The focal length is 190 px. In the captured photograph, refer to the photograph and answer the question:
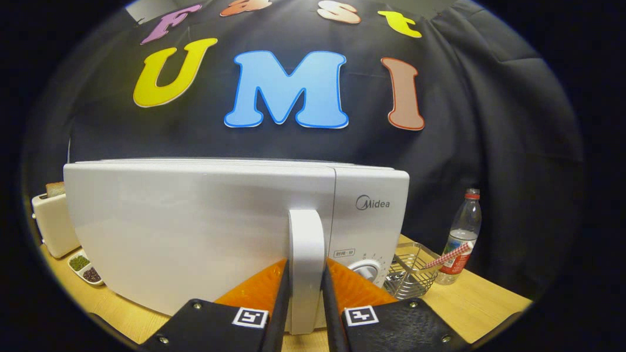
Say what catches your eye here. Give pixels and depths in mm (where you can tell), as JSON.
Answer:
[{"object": "white microwave", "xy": [195, 229], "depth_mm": 111}, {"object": "round dial", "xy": [367, 269], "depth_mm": 140}, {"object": "small divided dish", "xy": [86, 269]}, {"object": "wire basket", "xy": [410, 273]}, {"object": "clear water bottle", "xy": [462, 238]}, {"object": "wooden table", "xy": [488, 308]}]

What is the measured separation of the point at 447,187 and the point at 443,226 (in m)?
0.153

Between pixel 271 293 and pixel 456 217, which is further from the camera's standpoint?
pixel 456 217

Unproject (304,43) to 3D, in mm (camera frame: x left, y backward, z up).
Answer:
(21, -469, 483)

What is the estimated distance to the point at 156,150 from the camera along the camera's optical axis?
41.4 cm

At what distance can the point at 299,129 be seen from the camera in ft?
1.567

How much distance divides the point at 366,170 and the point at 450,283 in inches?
13.81

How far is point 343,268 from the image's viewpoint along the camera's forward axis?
0.372 ft

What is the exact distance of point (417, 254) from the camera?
0.270m

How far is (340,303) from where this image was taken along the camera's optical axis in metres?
0.075

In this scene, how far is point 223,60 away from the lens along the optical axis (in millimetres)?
436

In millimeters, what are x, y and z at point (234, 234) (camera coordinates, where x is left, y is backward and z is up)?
(53, -117, -45)

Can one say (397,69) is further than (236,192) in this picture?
Yes

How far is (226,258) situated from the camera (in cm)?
11.7

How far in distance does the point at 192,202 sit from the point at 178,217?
0.064 feet

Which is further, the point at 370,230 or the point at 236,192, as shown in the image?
the point at 370,230

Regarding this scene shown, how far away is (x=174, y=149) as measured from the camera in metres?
0.427

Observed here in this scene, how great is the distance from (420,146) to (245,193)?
0.560 meters
